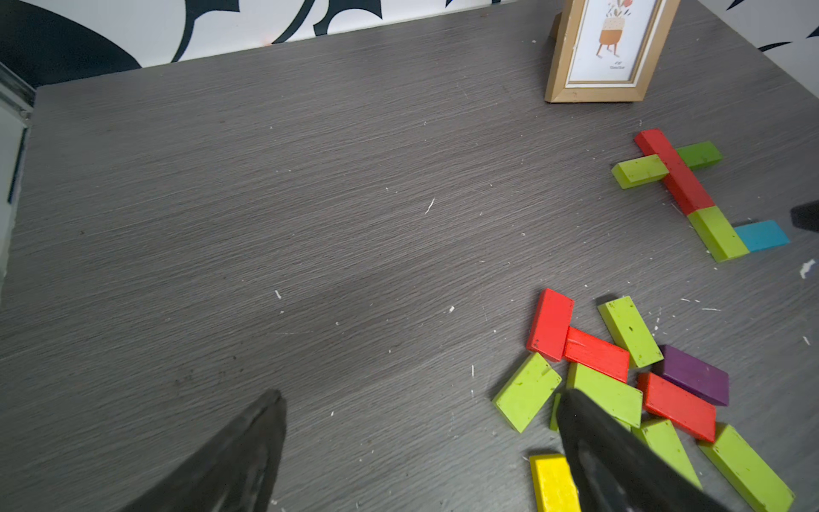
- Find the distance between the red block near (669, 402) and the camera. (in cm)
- Looks like 25.0 cm.
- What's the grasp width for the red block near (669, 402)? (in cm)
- Around 2.9 cm across.
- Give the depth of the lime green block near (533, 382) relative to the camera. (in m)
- It's 0.253 m away.
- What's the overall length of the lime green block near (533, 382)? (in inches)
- Probably 2.3 in.
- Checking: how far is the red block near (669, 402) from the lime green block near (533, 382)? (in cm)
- ~11.9 cm
